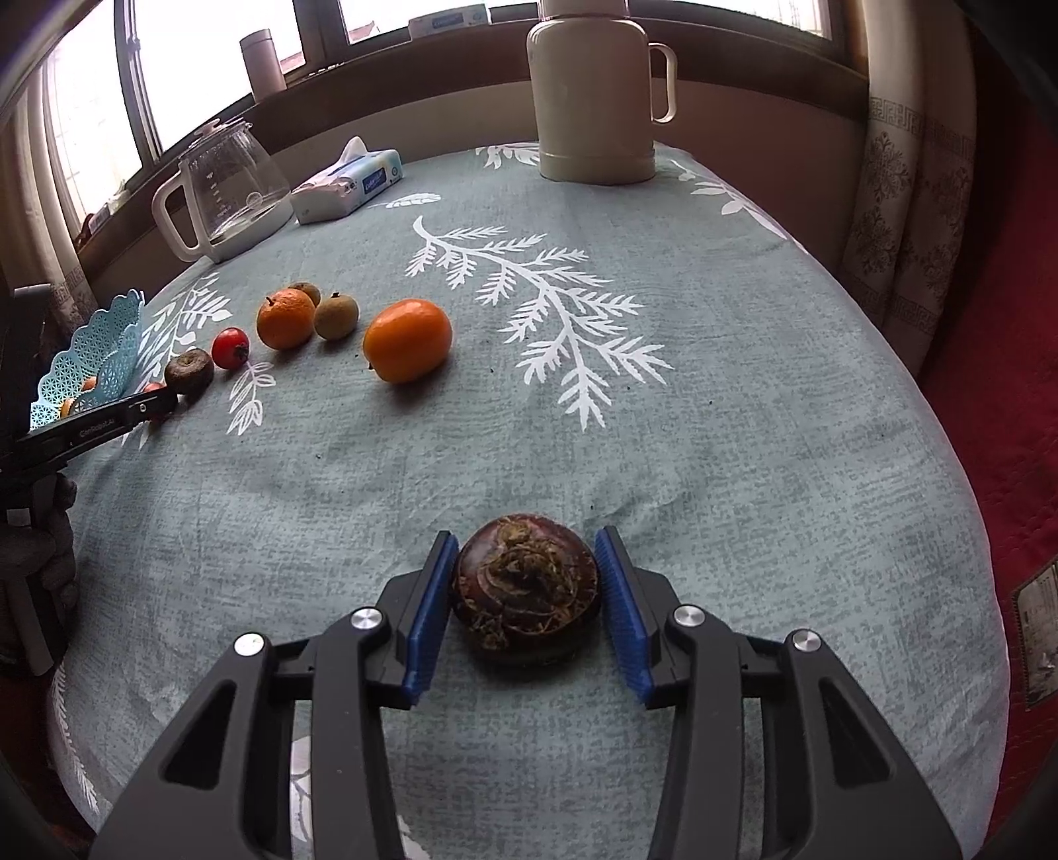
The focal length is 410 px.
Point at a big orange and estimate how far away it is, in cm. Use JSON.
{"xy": [409, 339], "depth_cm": 16.7}
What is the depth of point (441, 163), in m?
0.456
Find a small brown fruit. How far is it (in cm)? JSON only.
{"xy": [339, 311], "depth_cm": 20.9}
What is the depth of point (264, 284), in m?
0.299
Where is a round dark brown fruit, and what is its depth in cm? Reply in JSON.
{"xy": [527, 577], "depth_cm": 9.9}
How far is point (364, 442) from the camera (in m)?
0.165
